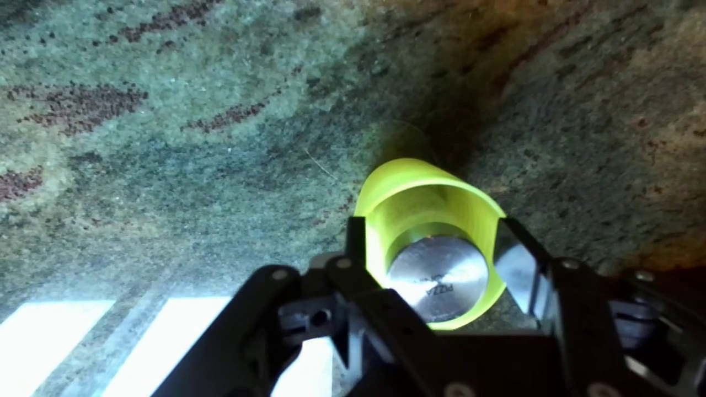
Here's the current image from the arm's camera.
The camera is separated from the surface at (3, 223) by 25.4 cm.
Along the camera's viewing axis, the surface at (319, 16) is 22.1 cm out.
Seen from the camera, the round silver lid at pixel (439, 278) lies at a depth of 17.2 cm.
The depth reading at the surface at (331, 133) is 24.3 cm.
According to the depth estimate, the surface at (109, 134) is 23.8 cm from the camera.
